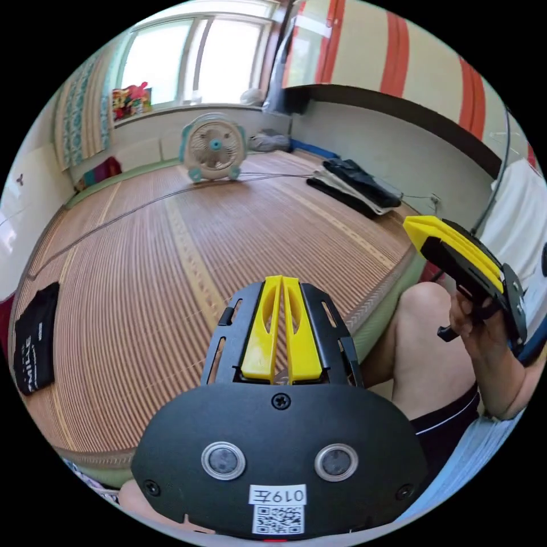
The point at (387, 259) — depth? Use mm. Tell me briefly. From the viewpoint of this photo, the point at (387, 259) is 496 millimetres away.
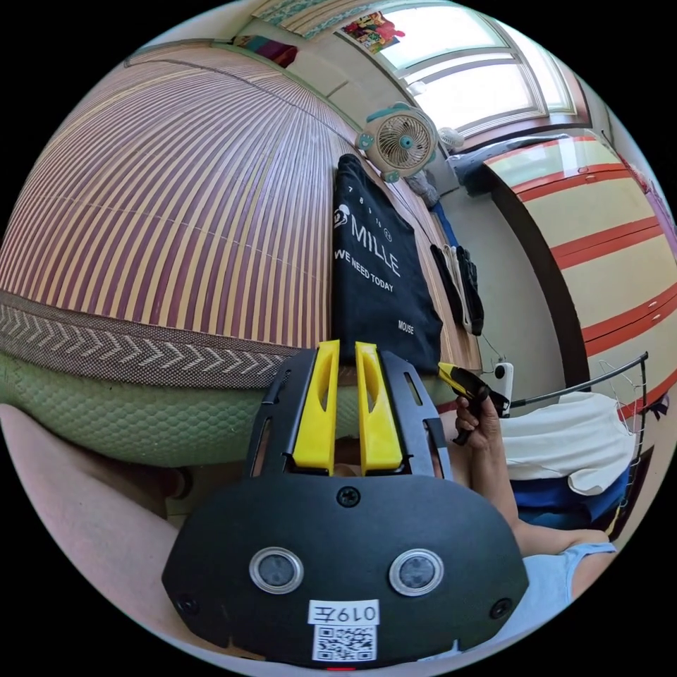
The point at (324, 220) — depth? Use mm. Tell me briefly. From the viewpoint of this photo, the point at (324, 220) is 269 millimetres away.
